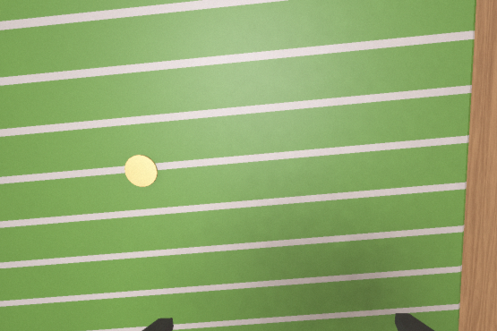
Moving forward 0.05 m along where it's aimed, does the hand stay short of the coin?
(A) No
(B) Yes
B

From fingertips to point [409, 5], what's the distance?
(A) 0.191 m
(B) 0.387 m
A

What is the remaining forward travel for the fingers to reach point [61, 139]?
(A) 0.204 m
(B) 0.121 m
B

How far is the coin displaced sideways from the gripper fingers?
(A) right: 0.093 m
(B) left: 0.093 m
B

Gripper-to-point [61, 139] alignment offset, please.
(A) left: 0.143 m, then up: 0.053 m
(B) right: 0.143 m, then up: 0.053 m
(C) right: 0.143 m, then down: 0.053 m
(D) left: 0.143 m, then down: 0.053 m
A

